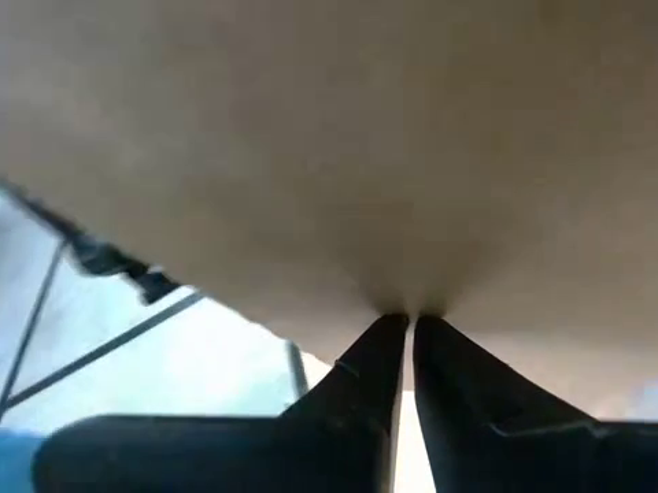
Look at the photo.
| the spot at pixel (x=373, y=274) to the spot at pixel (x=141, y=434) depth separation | 0.062 m. |
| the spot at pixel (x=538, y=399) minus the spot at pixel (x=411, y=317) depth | -0.050 m. |
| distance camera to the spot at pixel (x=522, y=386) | 0.065 m. |
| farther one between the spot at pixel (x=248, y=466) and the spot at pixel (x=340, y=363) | The spot at pixel (x=340, y=363). |
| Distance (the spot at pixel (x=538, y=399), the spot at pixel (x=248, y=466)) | 0.044 m. |
